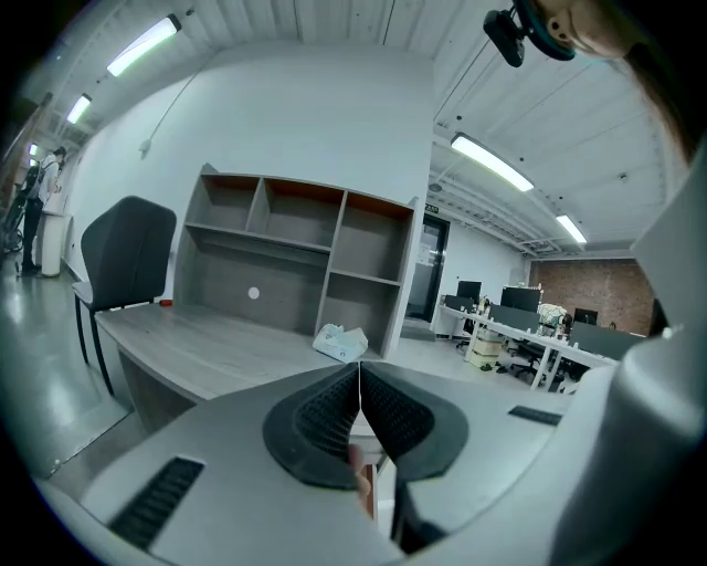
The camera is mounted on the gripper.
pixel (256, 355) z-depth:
0.40 m
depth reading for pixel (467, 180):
2.11 m
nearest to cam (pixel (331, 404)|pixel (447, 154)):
pixel (331, 404)
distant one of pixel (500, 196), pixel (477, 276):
pixel (477, 276)
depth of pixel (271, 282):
0.63 m
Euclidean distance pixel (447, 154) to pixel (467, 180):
0.66 m
